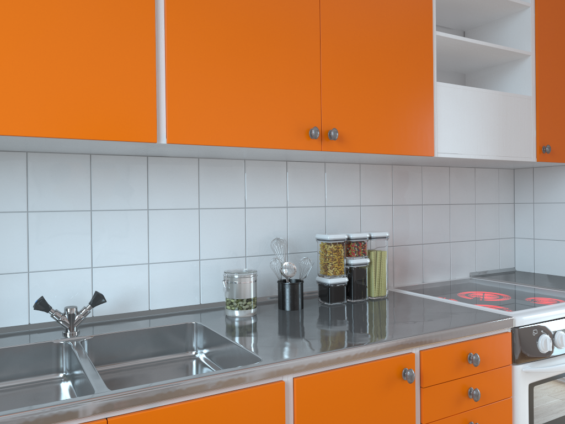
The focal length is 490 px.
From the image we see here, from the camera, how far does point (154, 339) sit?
5.00 ft

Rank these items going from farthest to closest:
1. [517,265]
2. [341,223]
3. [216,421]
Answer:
[517,265] → [341,223] → [216,421]

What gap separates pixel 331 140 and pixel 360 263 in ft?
1.70

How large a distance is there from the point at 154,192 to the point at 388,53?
0.96 metres

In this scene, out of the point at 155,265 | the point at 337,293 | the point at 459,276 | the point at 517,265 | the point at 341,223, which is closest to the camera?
the point at 155,265

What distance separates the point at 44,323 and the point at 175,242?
49cm

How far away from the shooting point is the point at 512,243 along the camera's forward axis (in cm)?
264

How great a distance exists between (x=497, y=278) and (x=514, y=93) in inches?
34.7

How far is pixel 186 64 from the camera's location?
4.52ft

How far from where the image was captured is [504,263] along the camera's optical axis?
2.61 m

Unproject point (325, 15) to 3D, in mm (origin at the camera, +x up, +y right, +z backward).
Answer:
(628, 191, -1610)

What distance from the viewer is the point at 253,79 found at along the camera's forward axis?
1.48 m

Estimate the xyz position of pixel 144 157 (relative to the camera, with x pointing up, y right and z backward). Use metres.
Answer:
(0.17, -0.42, -1.68)

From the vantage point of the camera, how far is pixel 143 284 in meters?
1.68

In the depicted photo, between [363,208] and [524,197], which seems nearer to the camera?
[363,208]

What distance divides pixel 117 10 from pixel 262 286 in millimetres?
1096

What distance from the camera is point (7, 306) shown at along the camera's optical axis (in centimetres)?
148

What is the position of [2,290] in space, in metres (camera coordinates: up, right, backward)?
(-0.25, -0.80, -1.47)

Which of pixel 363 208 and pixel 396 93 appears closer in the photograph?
pixel 396 93

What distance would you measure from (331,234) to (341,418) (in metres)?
0.71

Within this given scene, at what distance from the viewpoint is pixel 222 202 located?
1.82 meters

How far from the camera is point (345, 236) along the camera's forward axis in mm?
1830

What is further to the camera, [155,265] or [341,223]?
[341,223]
